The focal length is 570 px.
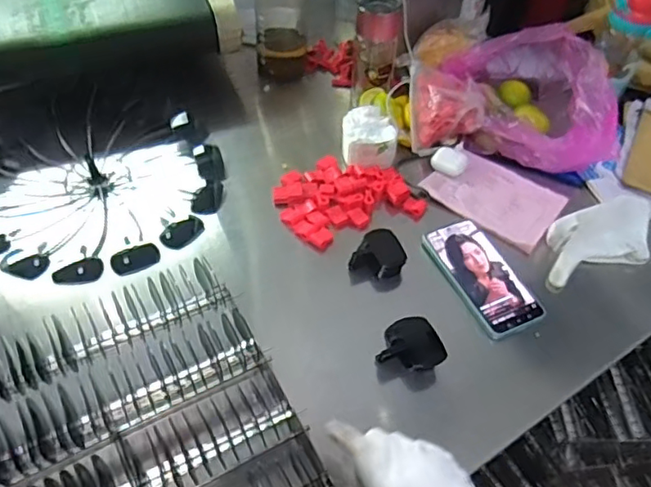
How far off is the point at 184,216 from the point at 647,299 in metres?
1.242

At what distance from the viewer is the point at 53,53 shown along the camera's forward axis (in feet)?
2.638

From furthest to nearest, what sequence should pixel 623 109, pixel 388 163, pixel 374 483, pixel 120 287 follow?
pixel 623 109 → pixel 388 163 → pixel 120 287 → pixel 374 483

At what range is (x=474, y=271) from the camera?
69.1cm

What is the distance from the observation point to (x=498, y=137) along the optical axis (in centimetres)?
80.4

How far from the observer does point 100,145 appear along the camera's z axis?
2.637 ft

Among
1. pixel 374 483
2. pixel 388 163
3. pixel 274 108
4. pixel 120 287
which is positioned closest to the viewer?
pixel 374 483

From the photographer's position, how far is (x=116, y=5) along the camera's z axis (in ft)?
2.751

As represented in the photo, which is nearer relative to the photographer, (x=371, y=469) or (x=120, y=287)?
(x=371, y=469)

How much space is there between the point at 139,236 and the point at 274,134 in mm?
418

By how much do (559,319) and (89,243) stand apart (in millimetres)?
1398

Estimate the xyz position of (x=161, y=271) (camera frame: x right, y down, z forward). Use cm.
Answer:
(-20.1, 3.5, 70.5)

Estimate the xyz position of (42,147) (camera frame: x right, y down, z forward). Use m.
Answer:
(-0.398, -0.135, 0.811)

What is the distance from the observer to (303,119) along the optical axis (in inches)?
41.60

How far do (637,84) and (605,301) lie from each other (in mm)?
818

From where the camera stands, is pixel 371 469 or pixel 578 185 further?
pixel 578 185

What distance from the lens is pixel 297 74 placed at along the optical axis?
1008 mm

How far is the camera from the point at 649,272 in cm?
141.9

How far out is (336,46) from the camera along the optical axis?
1.023 m

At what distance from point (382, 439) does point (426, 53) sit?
25.13 inches

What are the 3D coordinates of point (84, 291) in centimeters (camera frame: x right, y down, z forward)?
(-28.4, 5.6, 67.7)

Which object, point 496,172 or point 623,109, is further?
point 623,109

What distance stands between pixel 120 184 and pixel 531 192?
56.9 cm
